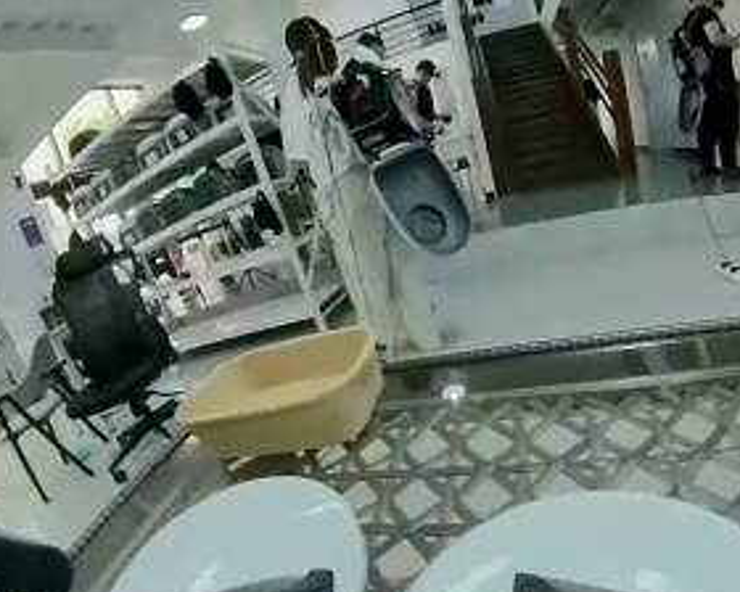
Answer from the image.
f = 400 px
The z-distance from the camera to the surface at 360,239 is 5.5 ft.
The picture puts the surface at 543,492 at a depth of 0.6 ft.
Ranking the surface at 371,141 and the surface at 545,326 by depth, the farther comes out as the surface at 545,326.
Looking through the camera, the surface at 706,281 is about 5.3 ft away.
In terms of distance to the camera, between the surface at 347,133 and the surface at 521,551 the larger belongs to the surface at 347,133.
